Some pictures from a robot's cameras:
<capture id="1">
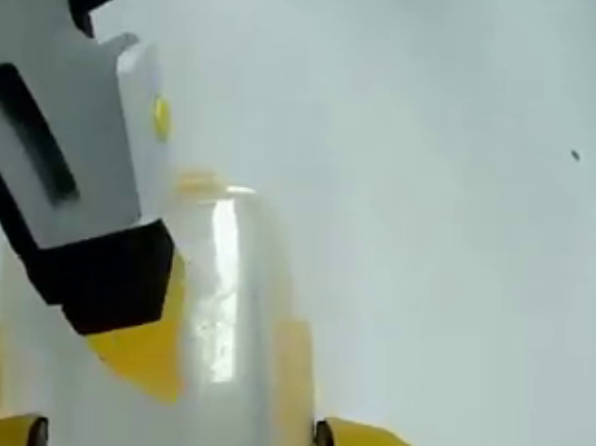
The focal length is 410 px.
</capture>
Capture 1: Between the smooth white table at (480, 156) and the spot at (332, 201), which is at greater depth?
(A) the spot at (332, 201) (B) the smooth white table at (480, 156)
(B) the smooth white table at (480, 156)

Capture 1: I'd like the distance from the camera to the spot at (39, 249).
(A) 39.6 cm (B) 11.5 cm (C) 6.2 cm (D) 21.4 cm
(C) 6.2 cm

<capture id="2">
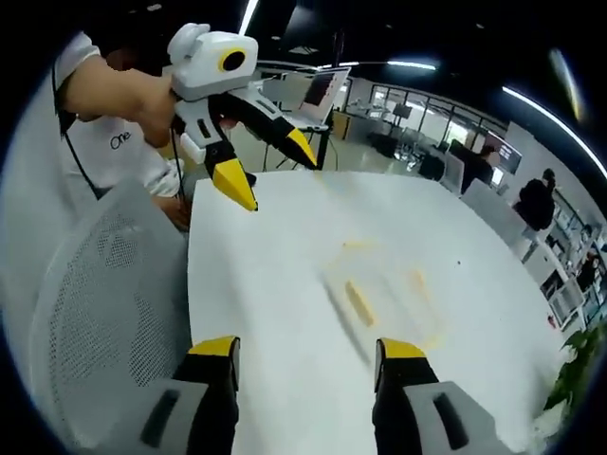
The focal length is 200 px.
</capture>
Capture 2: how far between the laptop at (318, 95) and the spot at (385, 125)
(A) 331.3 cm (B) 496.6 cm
(B) 496.6 cm

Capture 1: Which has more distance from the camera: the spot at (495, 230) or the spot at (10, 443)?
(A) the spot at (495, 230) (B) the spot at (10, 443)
(A) the spot at (495, 230)

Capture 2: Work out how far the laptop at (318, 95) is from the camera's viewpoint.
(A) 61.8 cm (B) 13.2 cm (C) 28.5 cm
(A) 61.8 cm

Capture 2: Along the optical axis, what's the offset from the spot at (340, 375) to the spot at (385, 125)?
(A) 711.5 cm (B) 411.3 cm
(B) 411.3 cm

